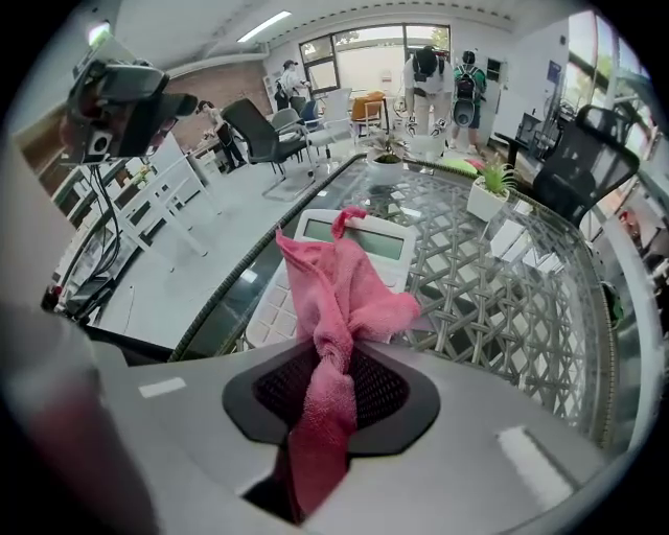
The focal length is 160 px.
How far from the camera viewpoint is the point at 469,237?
0.18m

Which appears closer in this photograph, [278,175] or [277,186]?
[277,186]

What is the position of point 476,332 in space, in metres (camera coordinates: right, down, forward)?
(0.141, 0.073, 0.120)

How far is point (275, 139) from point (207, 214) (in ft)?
4.71

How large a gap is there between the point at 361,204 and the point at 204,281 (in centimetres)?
143.1

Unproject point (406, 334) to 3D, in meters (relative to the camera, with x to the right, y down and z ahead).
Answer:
(0.066, 0.070, 0.134)

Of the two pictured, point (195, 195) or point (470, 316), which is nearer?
point (470, 316)

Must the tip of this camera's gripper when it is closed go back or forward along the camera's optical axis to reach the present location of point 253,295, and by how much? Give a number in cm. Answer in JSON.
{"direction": "forward", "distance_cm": 6.5}

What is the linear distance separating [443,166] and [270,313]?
420 mm

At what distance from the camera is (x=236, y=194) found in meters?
1.84

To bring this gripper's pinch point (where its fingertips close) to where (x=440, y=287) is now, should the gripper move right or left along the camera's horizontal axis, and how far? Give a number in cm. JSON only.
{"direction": "right", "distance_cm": 12.2}

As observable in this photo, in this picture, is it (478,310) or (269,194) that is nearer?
(478,310)

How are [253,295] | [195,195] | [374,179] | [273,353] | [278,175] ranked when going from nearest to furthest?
1. [273,353]
2. [253,295]
3. [374,179]
4. [278,175]
5. [195,195]

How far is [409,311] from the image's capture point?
0.10 meters

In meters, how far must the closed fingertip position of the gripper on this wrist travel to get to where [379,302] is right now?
0.04

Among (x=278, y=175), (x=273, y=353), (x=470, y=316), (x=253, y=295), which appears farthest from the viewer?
(x=278, y=175)

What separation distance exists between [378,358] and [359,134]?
11.021ft

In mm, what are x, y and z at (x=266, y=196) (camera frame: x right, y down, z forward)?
(-798, -731, 1635)

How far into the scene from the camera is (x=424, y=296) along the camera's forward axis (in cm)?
15.2

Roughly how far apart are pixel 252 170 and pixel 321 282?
3020 mm

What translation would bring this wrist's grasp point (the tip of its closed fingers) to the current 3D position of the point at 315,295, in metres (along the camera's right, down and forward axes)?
(-0.008, -0.029, 0.002)

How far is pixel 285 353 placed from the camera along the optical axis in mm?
78

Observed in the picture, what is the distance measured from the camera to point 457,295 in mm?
146

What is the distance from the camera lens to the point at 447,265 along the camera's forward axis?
16.7cm

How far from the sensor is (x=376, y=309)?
0.10 metres

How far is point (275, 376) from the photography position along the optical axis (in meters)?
0.06

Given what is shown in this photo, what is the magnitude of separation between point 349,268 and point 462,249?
0.17 m
